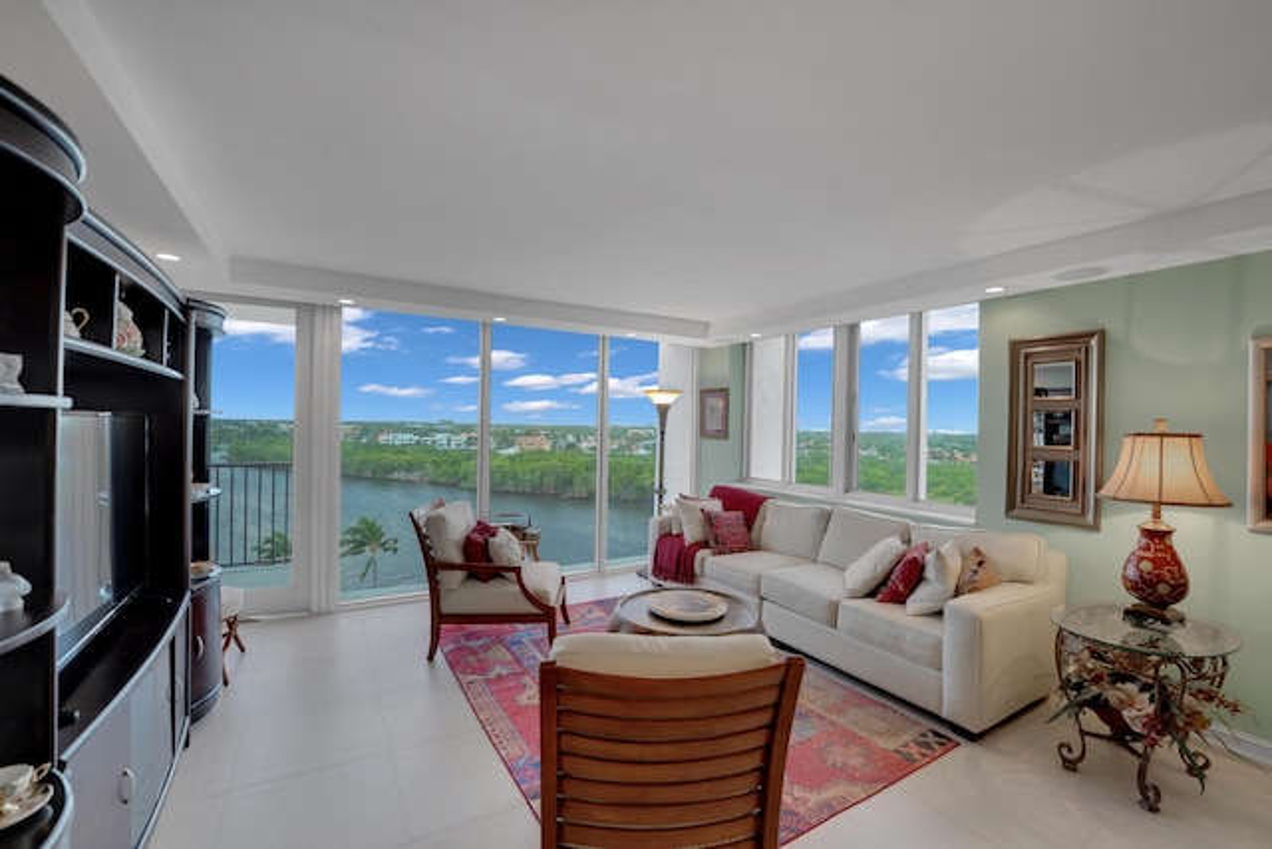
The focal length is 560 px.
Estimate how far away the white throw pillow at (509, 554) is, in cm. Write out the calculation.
Edges: (498, 527), (514, 581)
Actual span ≈ 36.3 cm
Apparent span = √((514 − 498)² + (581 − 527)²) = 56 px
Distance from the camera = focal length × actual span / apparent span = 560 × 36.3 / 56 = 363.0 cm
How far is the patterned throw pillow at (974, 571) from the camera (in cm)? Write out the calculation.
Edges: (976, 546), (976, 592)
Actual span ≈ 25.3 cm
Apparent span = 592 − 546 = 46 px
Distance from the camera = focal length × actual span / apparent span = 560 × 25.3 / 46 = 308.0 cm
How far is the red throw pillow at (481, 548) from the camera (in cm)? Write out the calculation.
Edges: (479, 519), (482, 581)
Actual span ≈ 39.5 cm
Apparent span = √((482 − 479)² + (581 − 519)²) = 62 px
Distance from the camera = focal length × actual span / apparent span = 560 × 39.5 / 62 = 356.8 cm
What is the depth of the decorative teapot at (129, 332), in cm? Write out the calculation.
Edges: (124, 302), (124, 353)
Actual span ≈ 18.0 cm
Apparent span = 353 − 302 = 51 px
Distance from the camera = focal length × actual span / apparent span = 560 × 18.0 / 51 = 197.6 cm
